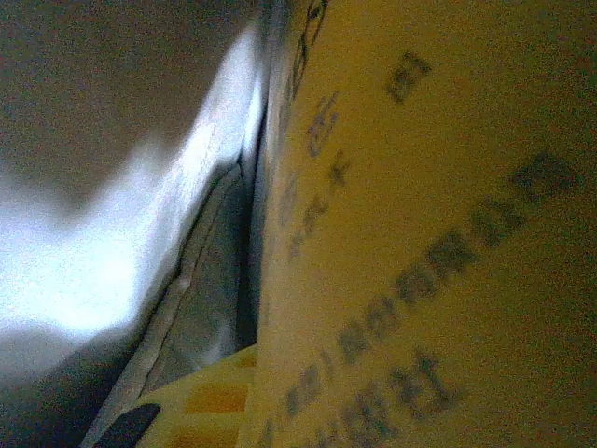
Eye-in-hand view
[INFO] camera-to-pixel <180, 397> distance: 7 cm
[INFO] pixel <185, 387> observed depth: 7 cm
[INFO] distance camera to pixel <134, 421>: 6 cm
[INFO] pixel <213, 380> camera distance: 7 cm
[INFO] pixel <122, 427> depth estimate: 6 cm
